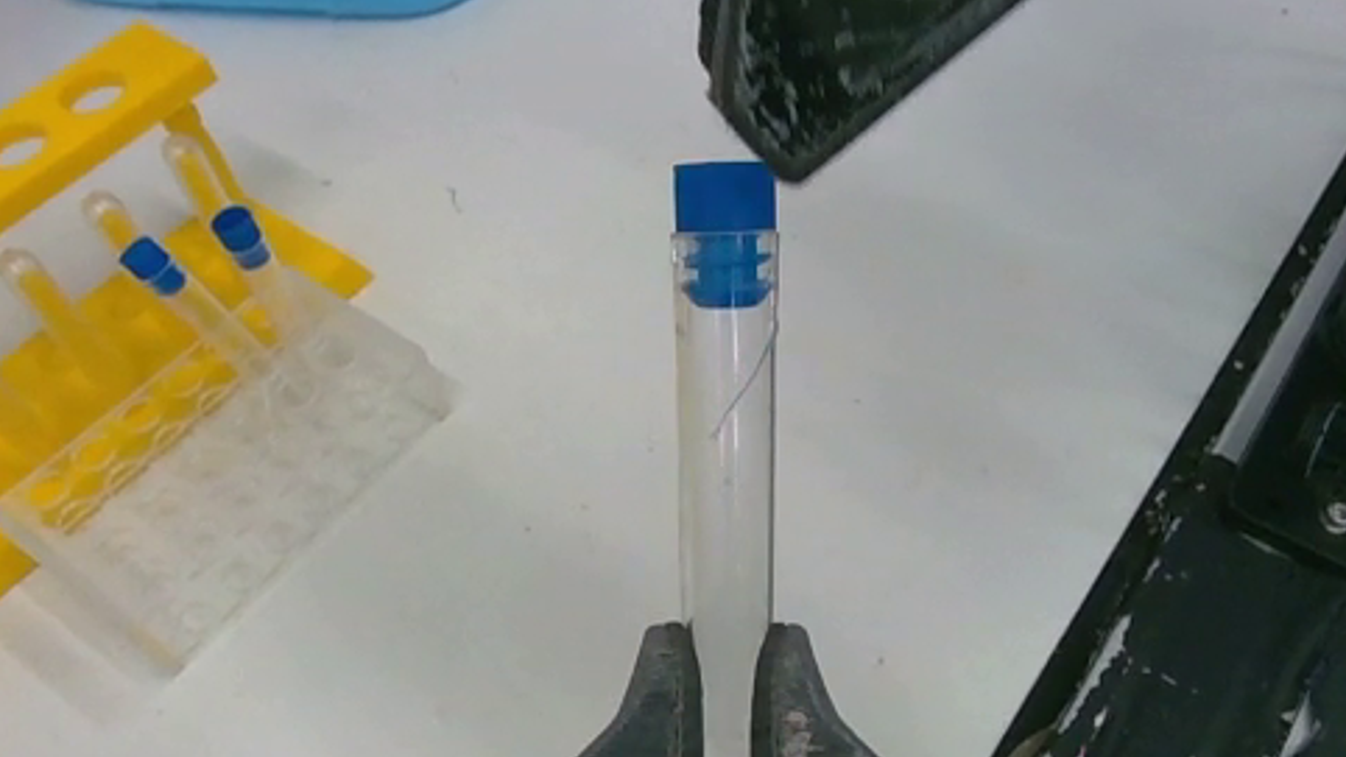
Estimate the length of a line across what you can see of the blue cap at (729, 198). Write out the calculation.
Actual size ~ 1.2 cm
Edges: (677, 198), (774, 198)
Apparent size = 774 - 677 = 97 px
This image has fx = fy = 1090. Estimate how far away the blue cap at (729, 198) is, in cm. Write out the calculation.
Depth = focal length * actual size / apparent size = 1090 * 1.2 / 97 = 13.5 cm
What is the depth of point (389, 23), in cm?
53.7
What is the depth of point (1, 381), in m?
0.370
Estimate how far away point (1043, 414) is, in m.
0.402
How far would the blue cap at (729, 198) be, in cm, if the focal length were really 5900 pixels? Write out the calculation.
Depth = focal length * actual size / apparent size = 5900 * 1.2 / 97 = 73.0 cm
